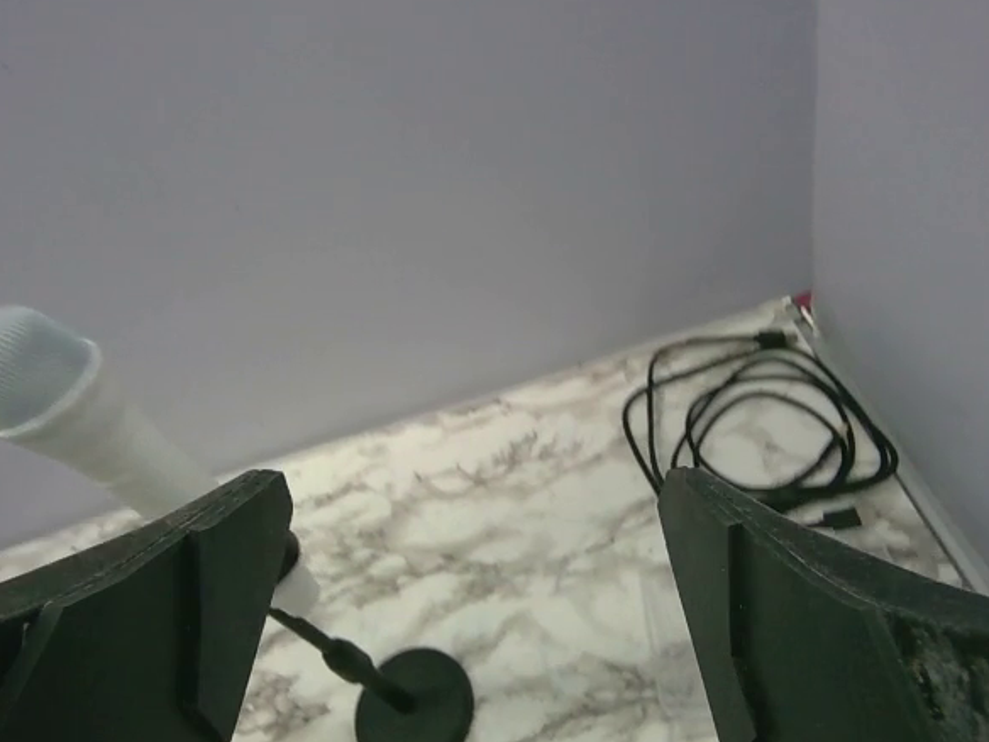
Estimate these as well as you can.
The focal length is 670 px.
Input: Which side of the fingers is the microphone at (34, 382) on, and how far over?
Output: Close to 6.5 inches left.
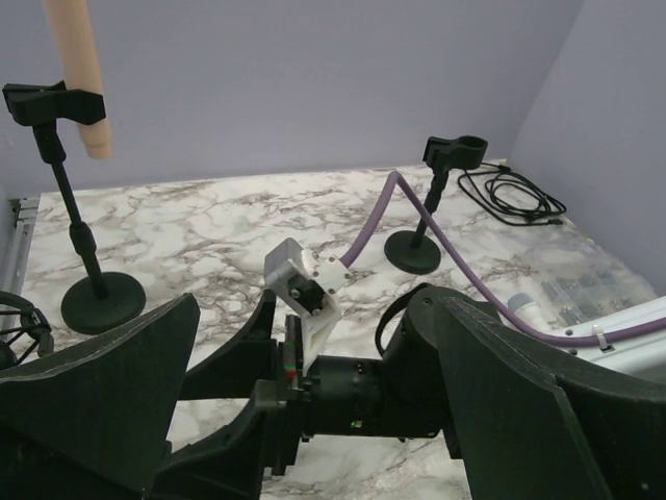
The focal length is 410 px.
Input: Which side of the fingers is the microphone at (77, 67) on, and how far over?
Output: Close to 9.5 inches left.
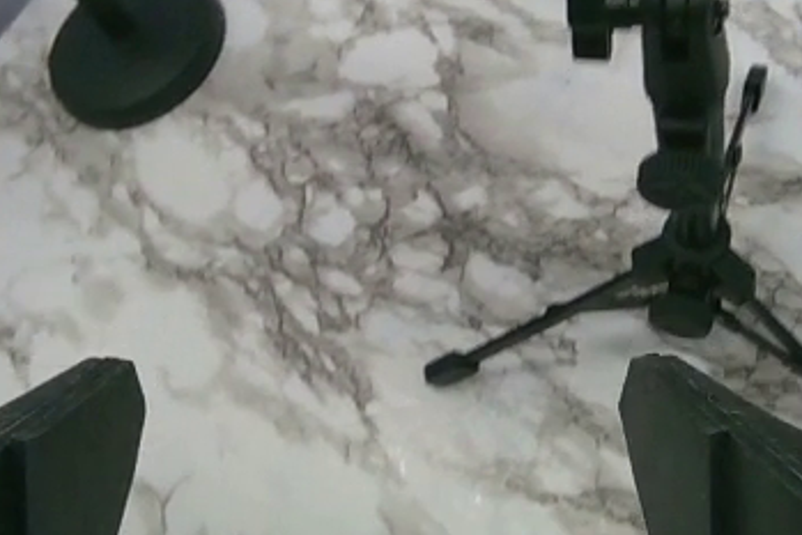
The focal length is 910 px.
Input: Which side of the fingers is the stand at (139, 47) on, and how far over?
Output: Close to 5.8 inches left.
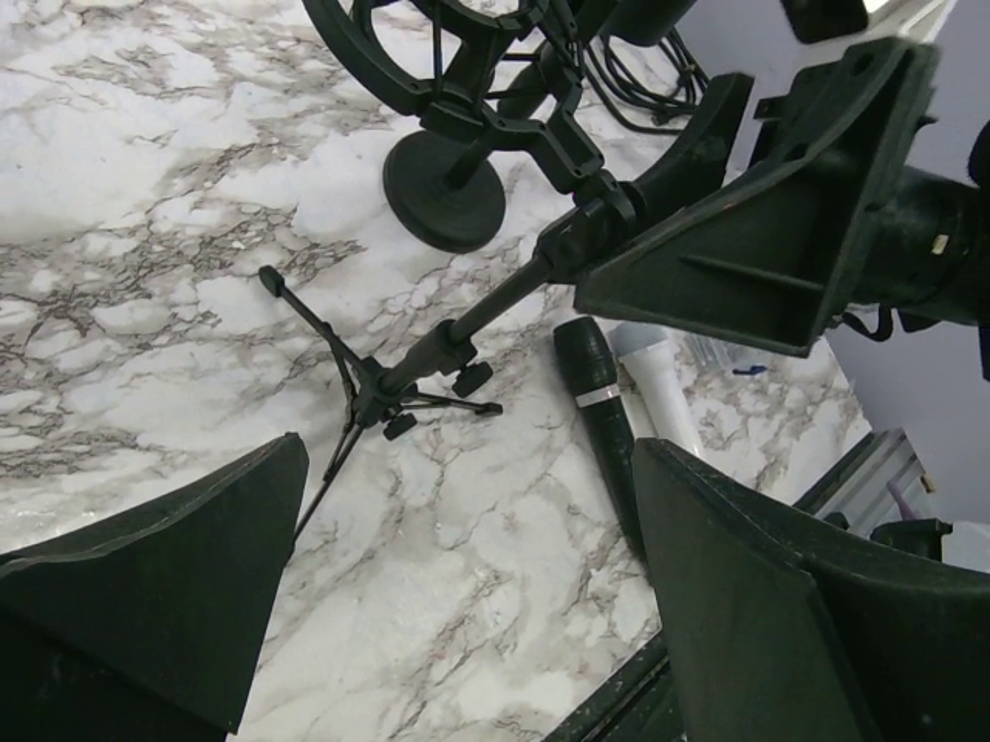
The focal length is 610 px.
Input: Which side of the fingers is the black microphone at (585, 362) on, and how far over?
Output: Close to 3.0 inches right.
